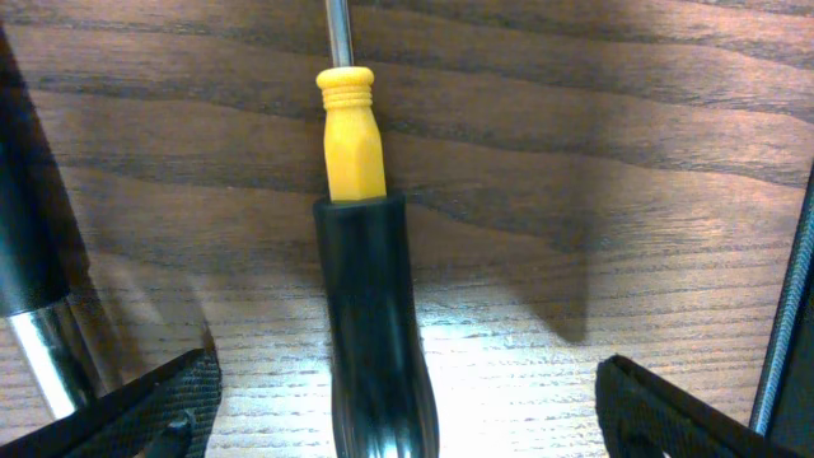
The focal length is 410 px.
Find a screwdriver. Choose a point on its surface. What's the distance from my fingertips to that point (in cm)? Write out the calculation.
Where the fingertips would meet: pixel (406, 375), depth ≈ 9.5 cm
Screwdriver: pixel (383, 401), depth ≈ 8.3 cm
Ahead = object depth − fingertip depth = 8.3 − 9.5 = -1.2 cm
Right of the fingertips ≈ -0.4 cm
Down from the fingertips ≈ 0.1 cm
Total distance = √(ahead² + right² + down²) = √((-1.2)² + (-0.4)² + 0.1²) = 1.3 cm
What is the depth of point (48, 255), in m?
0.081
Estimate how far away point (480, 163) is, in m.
0.094
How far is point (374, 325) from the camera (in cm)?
8.1
